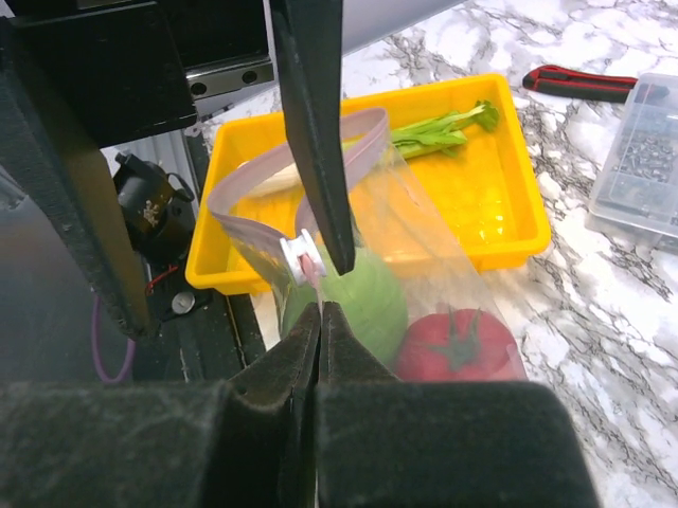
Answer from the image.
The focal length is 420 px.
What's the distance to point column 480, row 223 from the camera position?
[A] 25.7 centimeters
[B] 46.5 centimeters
[B]
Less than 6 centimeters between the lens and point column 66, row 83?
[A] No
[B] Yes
[A]
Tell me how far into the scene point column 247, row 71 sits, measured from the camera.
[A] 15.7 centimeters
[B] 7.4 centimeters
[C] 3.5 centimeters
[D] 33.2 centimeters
[A]
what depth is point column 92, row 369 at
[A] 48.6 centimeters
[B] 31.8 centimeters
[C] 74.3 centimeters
[A]
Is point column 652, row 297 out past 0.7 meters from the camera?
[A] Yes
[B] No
[B]
